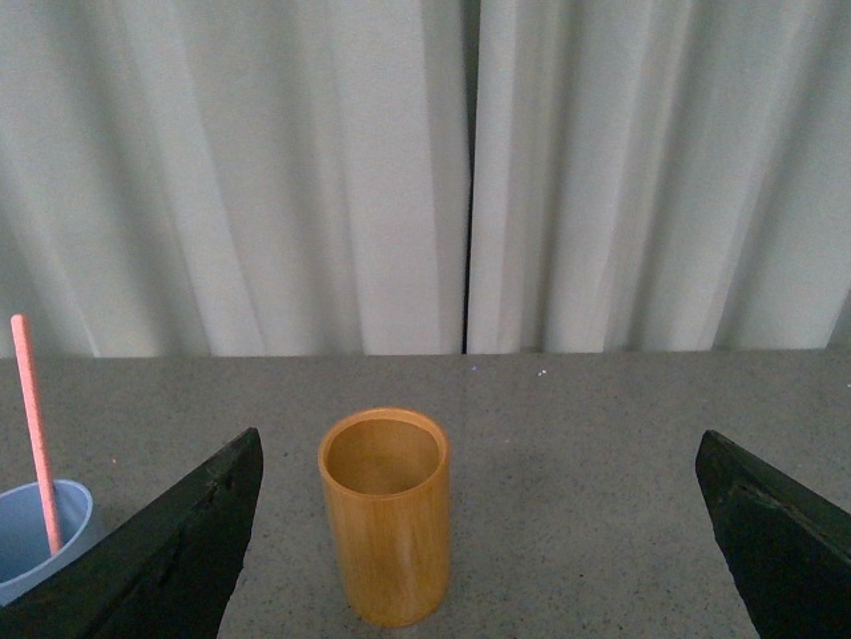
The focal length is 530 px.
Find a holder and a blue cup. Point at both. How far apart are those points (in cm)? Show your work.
Holder: pixel (386, 513), depth ≈ 30.0 cm
Blue cup: pixel (41, 533), depth ≈ 35.8 cm
Offset across the image ≈ 24.3 cm
Depth offset = 35.8 − 30.0 = 5.8 cm
Total distance = √(offset across the image² + depth offset²) = √(24.3² + 5.8²) = 25.0 cm
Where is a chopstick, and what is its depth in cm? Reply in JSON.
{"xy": [33, 425], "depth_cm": 32.8}
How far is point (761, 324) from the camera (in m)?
0.677
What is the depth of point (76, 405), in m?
0.582
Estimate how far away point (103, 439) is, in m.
0.534
